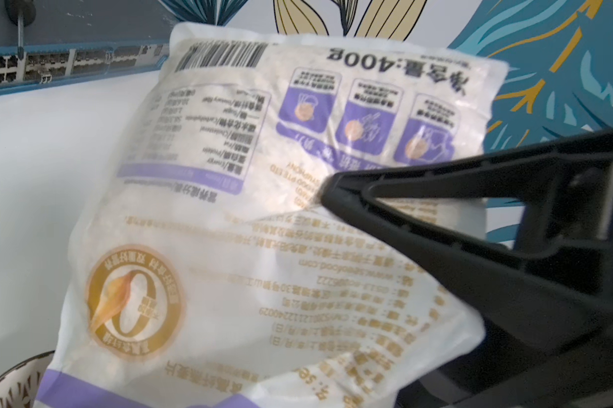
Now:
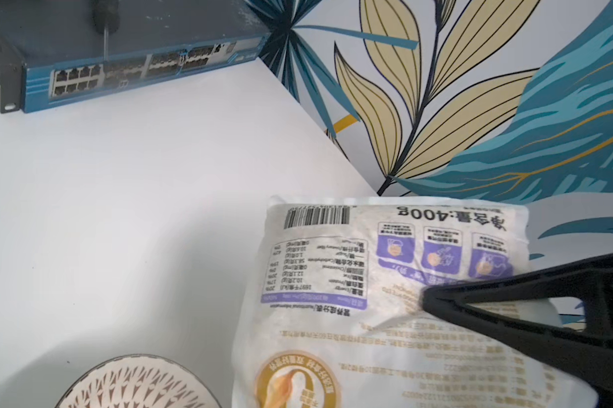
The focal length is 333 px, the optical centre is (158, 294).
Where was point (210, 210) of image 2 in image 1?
hidden
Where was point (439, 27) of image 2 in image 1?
[346, 26]
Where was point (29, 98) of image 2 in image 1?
out of view
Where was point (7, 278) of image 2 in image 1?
out of view
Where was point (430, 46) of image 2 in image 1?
hidden
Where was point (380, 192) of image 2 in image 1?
hidden
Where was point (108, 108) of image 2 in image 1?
[30, 103]
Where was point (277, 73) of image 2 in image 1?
hidden
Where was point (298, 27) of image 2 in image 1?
hidden
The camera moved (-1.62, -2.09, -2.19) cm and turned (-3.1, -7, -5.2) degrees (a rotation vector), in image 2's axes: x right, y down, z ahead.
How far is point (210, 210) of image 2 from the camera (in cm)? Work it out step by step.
In image 1: hidden, so can't triangulate
Depth ≈ 36.8 cm
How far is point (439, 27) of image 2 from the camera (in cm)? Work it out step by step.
In image 1: (346, 26)
Lens distortion: small, but non-square pixels can throw off triangulation
Depth ≈ 45.1 cm
